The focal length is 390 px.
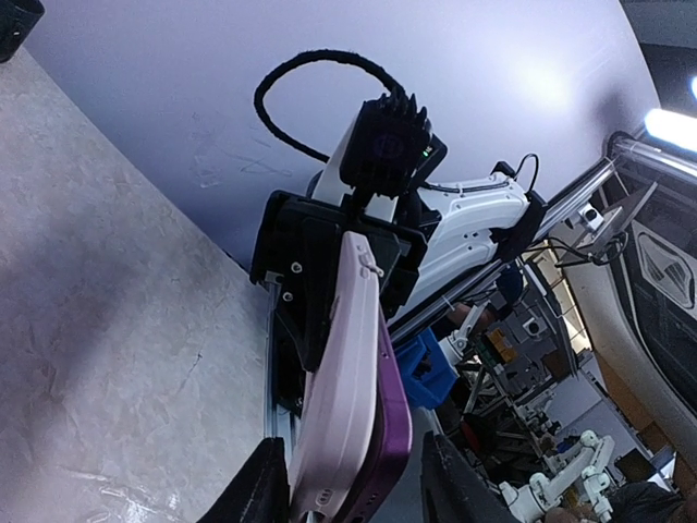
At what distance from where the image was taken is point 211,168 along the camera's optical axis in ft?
1.979

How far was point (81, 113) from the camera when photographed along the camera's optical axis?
1.439 feet

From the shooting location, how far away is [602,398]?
3.053m

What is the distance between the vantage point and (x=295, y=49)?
0.535m

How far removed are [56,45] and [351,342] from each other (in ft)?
2.354

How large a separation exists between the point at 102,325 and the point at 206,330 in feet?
0.467

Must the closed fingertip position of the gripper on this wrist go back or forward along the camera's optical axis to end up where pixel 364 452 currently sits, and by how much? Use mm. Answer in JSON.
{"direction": "back", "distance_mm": 17}

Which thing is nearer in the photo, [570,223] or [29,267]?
[29,267]

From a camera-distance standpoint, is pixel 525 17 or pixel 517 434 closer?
pixel 525 17

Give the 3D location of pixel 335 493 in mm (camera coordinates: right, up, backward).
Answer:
(-3, -52, -77)

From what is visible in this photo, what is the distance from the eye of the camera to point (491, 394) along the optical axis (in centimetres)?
361.1

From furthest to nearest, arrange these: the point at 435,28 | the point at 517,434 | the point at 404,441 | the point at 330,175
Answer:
1. the point at 517,434
2. the point at 435,28
3. the point at 330,175
4. the point at 404,441

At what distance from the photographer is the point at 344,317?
0.114 meters

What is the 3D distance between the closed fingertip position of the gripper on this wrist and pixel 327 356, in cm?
2.7

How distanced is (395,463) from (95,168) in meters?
0.497

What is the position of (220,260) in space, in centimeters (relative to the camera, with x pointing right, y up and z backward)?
(-19.4, 0.2, -55.8)

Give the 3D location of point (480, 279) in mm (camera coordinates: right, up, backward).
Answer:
(269, -35, -759)

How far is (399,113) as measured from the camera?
0.168m

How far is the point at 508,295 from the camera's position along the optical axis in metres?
0.793

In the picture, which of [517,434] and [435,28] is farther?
[517,434]

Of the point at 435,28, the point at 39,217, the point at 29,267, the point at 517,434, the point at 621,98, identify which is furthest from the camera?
the point at 517,434

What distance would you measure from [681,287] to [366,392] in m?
4.219

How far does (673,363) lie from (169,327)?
5.381 m

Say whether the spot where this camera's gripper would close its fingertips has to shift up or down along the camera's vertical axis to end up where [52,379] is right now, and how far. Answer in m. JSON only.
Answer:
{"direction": "down", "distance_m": 0.033}

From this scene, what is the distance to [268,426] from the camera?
0.390m

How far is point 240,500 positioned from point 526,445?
361.5cm

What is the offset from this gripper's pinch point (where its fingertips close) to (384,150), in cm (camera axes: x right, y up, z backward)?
(1.6, 10.4, -8.6)
